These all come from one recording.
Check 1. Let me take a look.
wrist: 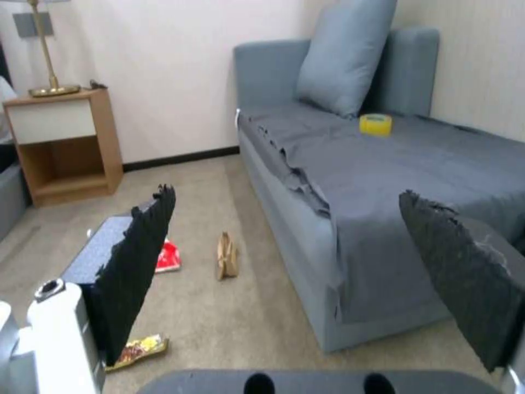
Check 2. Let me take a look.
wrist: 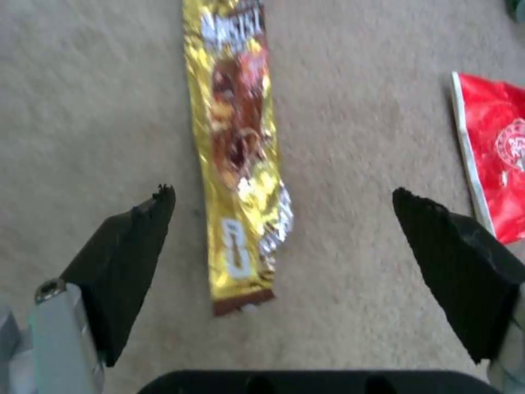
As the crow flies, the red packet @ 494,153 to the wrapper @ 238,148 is 301 millimeters.
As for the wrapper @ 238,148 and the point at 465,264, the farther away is the wrapper @ 238,148.
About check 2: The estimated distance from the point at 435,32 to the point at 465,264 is 372 millimeters.
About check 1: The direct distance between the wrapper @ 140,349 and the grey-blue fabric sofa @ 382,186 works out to 719 millimeters.
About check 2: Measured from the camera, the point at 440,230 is 94 millimeters away.
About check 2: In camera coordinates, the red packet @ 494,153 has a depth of 303 millimeters.
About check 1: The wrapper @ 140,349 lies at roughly 726 millimeters from the camera.
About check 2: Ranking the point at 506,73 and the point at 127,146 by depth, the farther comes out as the point at 506,73.
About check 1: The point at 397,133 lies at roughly 992 millimeters from the camera.
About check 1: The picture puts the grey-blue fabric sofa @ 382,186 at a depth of 654 millimeters.
